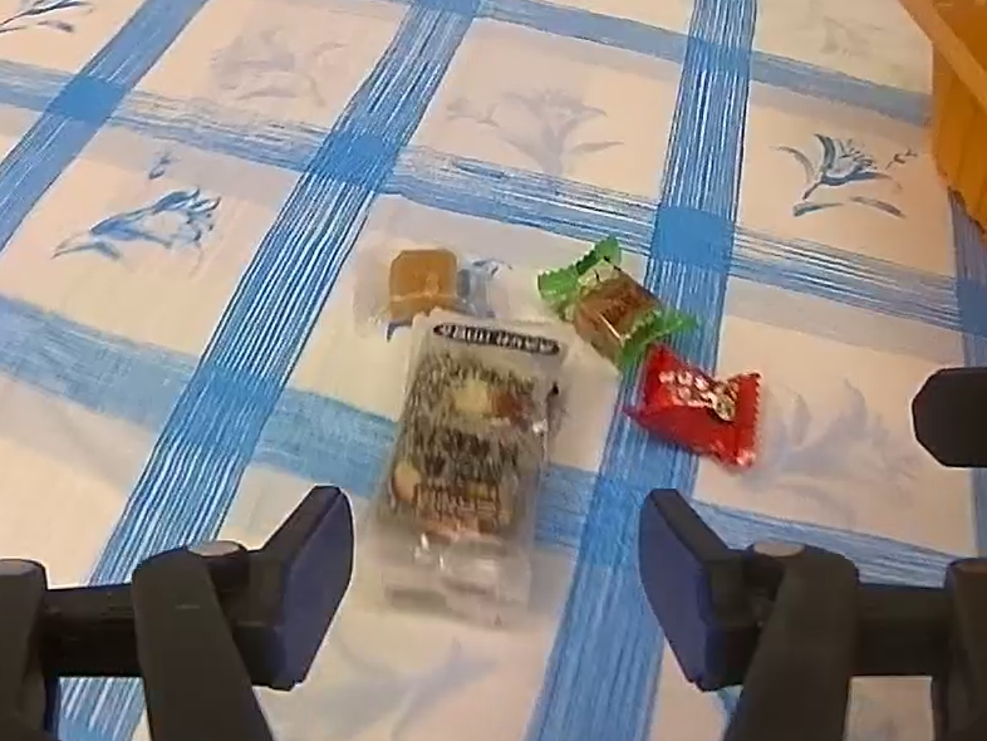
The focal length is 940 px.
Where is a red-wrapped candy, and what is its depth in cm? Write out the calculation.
Location: (708, 416)
Edge pixels: (686, 449), (709, 376)
Apparent size = sqrt((709 - 686)^2 + (449 - 376)^2) = 77 px
Actual size: about 2.2 cm
Distance = focal length * actual size / apparent size = 940 * 2.2 / 77 = 26.9 cm
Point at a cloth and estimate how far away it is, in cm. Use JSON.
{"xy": [4, 258], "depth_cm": 29.1}
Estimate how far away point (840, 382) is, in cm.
28.3
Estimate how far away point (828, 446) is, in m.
0.268
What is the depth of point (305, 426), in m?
0.260
